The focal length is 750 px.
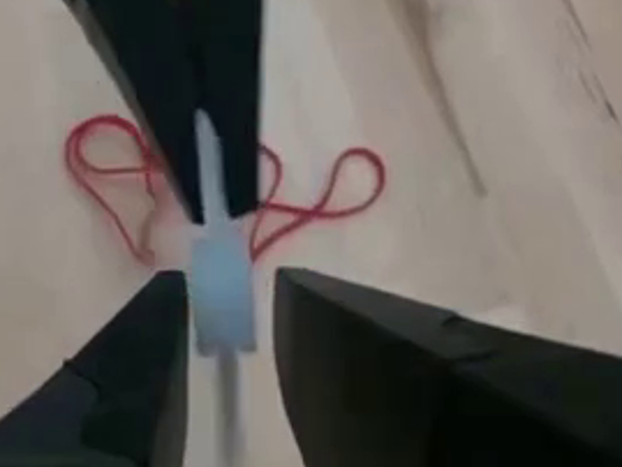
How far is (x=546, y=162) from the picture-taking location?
365 millimetres

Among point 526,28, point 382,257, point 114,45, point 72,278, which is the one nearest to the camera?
point 114,45

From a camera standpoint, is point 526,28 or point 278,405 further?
point 526,28

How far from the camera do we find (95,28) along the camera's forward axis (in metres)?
0.098

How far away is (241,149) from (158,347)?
39 millimetres

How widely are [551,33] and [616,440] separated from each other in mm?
367

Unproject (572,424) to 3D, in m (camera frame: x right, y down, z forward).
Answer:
(0.017, 0.013, 0.056)

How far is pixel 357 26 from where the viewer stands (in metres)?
0.362

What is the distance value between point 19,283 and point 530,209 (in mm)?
223

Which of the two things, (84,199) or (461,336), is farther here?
(84,199)

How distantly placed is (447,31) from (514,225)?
3.91 inches

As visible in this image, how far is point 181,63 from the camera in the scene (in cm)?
10.1

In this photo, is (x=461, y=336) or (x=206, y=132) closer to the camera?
(x=461, y=336)

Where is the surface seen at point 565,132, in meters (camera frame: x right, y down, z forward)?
(0.115, -0.048, 0.373)

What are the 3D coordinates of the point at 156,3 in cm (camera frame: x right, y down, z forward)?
(-2.1, -3.1, 9.8)

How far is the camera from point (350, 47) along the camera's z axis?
1.173ft

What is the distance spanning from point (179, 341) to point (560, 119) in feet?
1.077

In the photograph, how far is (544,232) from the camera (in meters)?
0.353

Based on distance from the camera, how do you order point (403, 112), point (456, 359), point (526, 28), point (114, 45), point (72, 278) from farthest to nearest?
1. point (526, 28)
2. point (403, 112)
3. point (72, 278)
4. point (114, 45)
5. point (456, 359)

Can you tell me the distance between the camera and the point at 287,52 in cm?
34.8

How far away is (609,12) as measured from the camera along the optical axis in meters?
0.404

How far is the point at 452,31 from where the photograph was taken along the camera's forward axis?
1.231 ft
